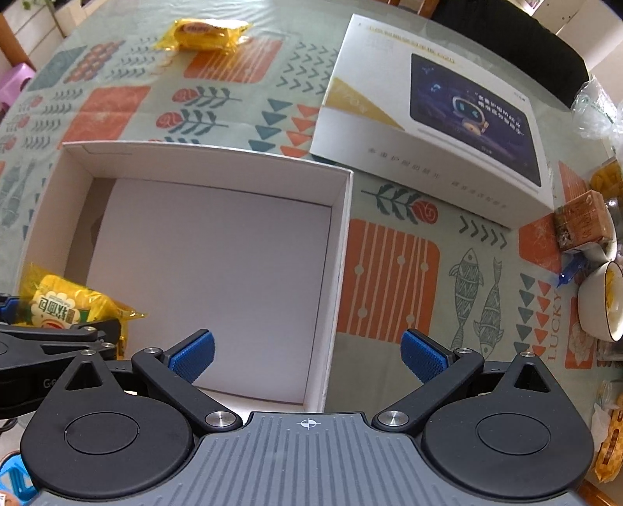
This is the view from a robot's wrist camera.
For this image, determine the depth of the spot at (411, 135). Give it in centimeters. Approx. 19.9 cm
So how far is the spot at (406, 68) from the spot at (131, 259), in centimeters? Approx. 30.4 cm
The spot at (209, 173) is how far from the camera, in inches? Approx. 8.3 in
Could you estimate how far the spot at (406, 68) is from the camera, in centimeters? Approx. 21.8 cm
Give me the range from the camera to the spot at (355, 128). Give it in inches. Approx. 8.2 in
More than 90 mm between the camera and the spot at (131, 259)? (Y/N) Y
